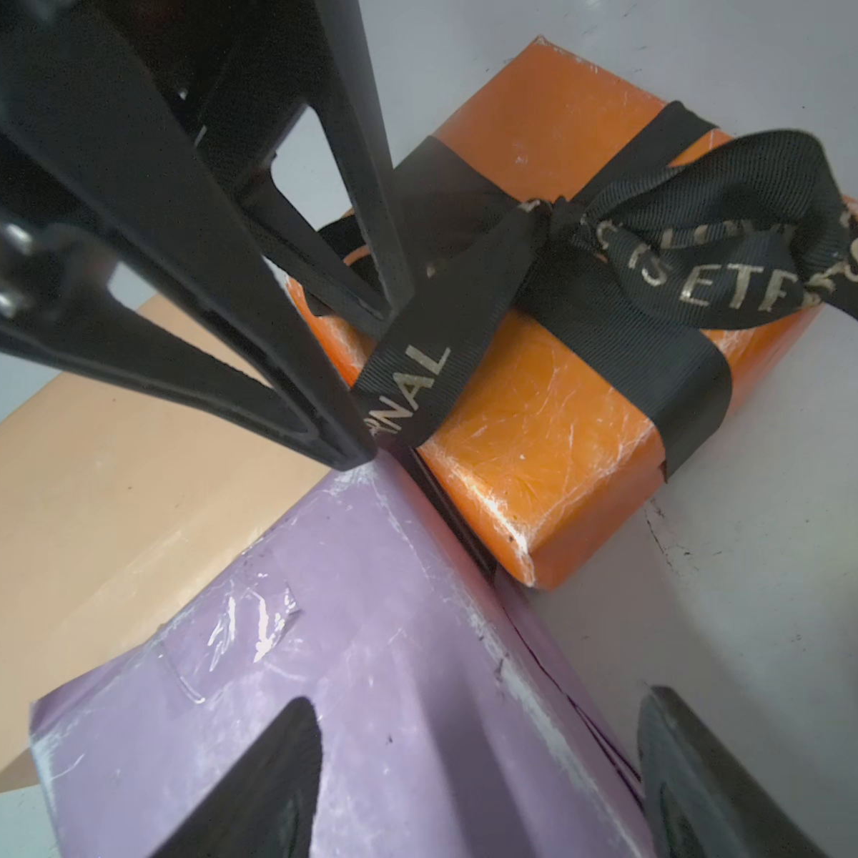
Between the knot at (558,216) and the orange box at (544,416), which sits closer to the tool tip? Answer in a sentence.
Comparing distances from the fingertips to the knot at (558,216) and to the orange box at (544,416), the shorter one belongs to the orange box.
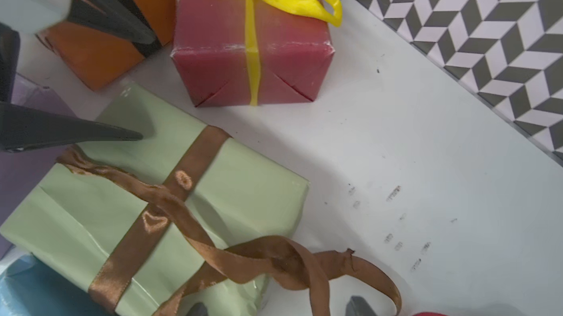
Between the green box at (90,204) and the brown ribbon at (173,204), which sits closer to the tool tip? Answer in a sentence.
Comparing distances from the fingertips to the green box at (90,204) and to the brown ribbon at (173,204), the shorter one belongs to the brown ribbon.
